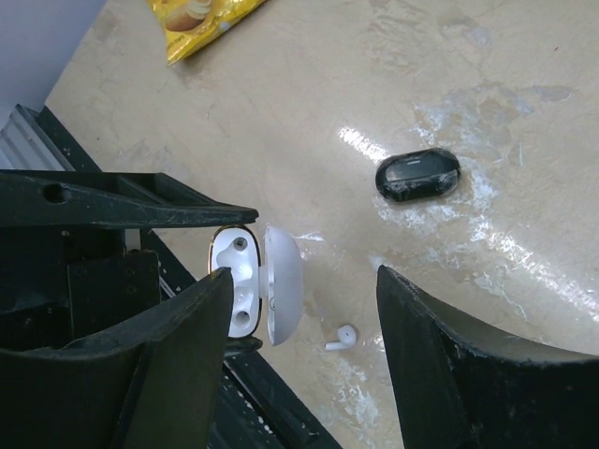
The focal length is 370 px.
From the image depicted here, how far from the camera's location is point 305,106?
1.210 ft

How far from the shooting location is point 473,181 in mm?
297

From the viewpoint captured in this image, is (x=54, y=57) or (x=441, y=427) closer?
(x=441, y=427)

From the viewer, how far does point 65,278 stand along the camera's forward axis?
0.572 ft

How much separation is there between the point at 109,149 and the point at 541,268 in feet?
1.634

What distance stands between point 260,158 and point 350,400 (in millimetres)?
245

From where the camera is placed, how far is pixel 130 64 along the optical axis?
0.484 metres

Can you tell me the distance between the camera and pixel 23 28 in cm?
51.0

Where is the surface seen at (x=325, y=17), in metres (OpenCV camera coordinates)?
(0.019, -0.218, 0.374)

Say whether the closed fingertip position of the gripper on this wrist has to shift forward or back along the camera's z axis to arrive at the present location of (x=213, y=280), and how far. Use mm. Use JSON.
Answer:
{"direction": "back", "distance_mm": 26}

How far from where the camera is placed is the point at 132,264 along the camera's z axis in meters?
0.201

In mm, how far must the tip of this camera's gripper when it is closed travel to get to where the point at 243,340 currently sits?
46

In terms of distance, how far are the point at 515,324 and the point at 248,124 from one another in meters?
0.309

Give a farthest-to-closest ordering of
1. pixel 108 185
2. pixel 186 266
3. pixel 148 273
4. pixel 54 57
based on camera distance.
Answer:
pixel 54 57
pixel 186 266
pixel 148 273
pixel 108 185

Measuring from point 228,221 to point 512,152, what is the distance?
9.52 inches

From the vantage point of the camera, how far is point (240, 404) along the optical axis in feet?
1.148

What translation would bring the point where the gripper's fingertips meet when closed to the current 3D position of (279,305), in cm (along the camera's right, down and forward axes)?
(-1.0, 1.4, 0.6)

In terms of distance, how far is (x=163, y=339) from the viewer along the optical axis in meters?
0.077

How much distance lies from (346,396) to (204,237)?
21.4 cm

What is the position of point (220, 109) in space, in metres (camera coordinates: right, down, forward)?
(-0.097, -0.135, 0.412)

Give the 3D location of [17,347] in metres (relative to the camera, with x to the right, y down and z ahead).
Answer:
(-0.134, 0.054, 0.169)

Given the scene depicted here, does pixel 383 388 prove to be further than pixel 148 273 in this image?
Yes

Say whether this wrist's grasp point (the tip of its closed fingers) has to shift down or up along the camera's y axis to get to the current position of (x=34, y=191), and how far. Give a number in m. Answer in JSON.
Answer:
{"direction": "up", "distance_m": 0.033}

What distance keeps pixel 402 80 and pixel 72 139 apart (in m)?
0.457

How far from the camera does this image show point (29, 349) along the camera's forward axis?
0.172 m

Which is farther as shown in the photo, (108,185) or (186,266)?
(186,266)

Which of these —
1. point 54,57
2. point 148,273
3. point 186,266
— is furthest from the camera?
point 54,57
